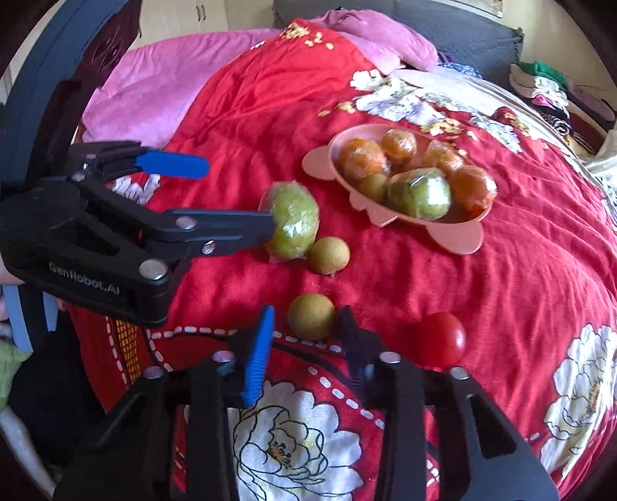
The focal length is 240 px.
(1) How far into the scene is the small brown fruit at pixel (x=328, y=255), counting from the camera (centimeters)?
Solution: 14.0 centimeters or so.
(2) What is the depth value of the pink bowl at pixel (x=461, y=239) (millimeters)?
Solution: Estimated at 134 millimeters.
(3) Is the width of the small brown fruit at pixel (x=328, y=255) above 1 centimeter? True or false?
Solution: True
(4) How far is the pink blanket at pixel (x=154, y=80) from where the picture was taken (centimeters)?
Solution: Somewhere near 26.4 centimeters.
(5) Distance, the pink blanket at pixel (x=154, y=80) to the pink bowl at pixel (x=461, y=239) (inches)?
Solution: Around 19.3 inches.
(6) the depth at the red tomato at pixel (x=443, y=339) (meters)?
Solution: Roughly 0.099 meters.
